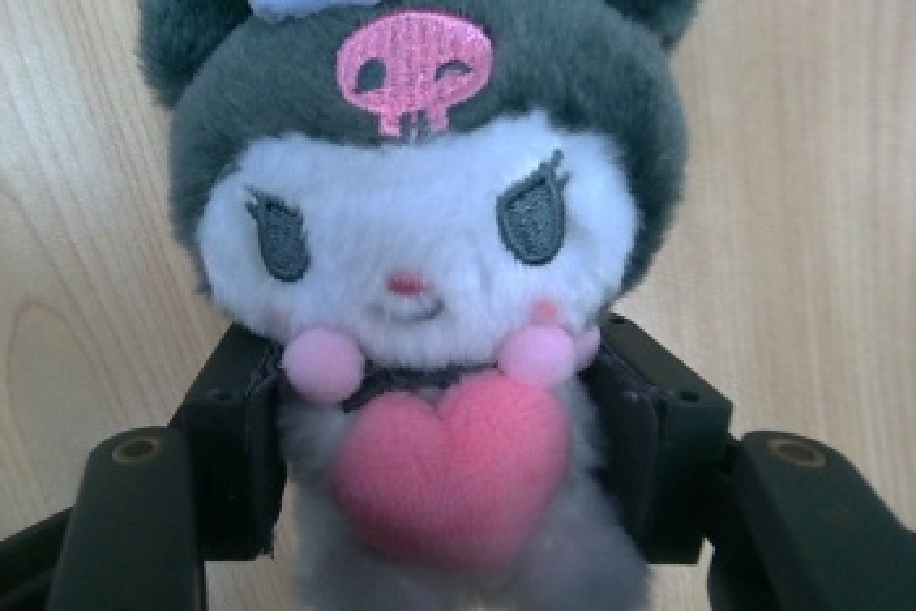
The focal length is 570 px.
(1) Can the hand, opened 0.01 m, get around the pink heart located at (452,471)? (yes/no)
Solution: no
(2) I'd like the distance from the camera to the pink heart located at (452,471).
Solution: 2.7 in
